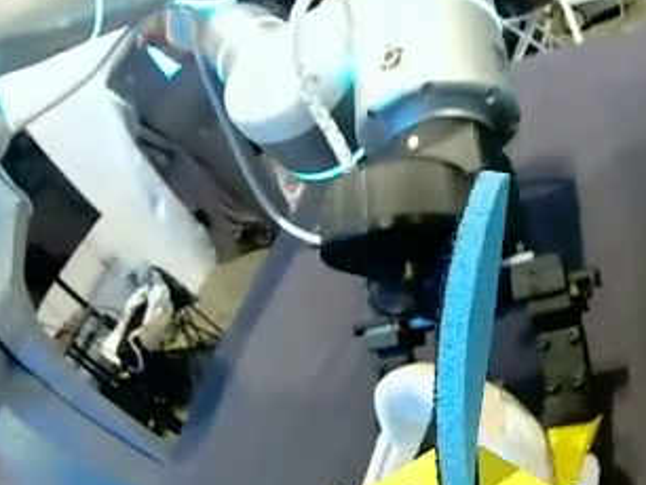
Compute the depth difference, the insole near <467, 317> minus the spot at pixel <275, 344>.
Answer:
-397 mm.
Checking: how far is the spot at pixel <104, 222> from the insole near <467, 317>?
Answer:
3265 mm.
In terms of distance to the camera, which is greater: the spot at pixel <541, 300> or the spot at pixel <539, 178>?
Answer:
The spot at pixel <539, 178>.
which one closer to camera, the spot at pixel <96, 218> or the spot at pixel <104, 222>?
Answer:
The spot at pixel <96, 218>.
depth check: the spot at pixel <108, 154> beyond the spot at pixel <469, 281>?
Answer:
Yes.
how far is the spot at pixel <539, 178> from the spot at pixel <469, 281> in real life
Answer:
360 mm.
